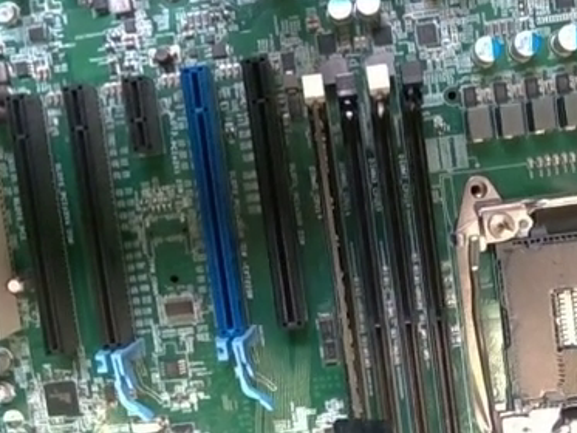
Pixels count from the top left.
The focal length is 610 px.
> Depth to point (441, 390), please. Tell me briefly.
20.6 centimetres.
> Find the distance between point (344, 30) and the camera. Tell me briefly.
20.3 centimetres, roughly.
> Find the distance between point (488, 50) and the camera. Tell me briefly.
19.1 centimetres.
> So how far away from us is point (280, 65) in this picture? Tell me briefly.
Approximately 20.6 centimetres.
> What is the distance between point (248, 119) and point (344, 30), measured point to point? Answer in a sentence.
The distance is about 4.4 centimetres.
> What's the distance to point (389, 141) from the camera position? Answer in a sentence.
It's roughly 19.9 centimetres from the lens.
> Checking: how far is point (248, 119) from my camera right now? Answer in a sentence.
It's 20.2 centimetres away.
